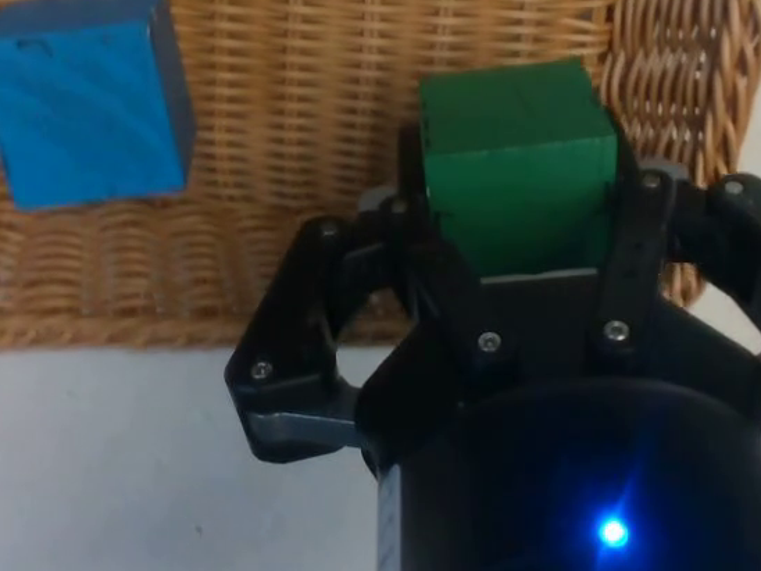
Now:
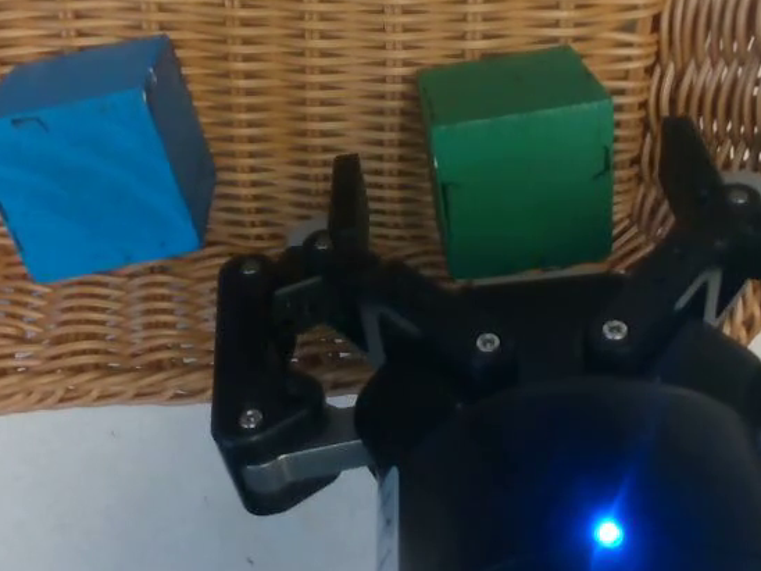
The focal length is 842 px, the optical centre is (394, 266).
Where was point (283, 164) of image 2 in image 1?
[260, 127]
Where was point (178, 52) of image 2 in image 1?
[169, 7]
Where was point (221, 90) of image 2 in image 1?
[206, 49]
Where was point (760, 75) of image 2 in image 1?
[702, 61]
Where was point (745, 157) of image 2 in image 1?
[686, 137]
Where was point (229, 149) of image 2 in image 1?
[209, 108]
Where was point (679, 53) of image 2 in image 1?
[630, 42]
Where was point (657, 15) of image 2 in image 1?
[611, 6]
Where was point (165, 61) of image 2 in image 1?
[163, 7]
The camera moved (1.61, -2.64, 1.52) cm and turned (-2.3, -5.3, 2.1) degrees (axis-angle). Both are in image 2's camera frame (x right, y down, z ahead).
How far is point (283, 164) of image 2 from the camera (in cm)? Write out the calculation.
Match in image 1: (260, 127)
Lens distortion: small
Corrected for the turn = (260, 127) rotated by (2.3, 5.3, -2.1) degrees = (333, 97)
Parallax in y = 97 - 164 = -67 px
Pixels from centre = 97 - 266 = -169 px
Depth = (focal length * move down - pixels from centre * move ahead) / parallax = (842 * (-2.64) - (-169) * 1.52) / (-67) = (-2222.88 - (-256.88)) / (-67) = -1966 / (-67) = 29.3 cm
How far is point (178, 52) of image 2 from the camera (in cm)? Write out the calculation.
Match in image 1: (169, 7)
Lens distortion: small
Corrected for the turn = (169, 7) rotated by (2.3, 5.3, -2.1) degrees = (239, -18)
Parallax in y = -18 - 52 = -70 px
Pixels from centre = -18 - 266 = -284 px
Depth = (focal length * move down - pixels from centre * move ahead) / parallax = (842 * (-2.64) - (-284) * 1.52) / (-70) = (-2222.88 - (-431.68)) / (-70) = -1791.2 / (-70) = 25.6 cm
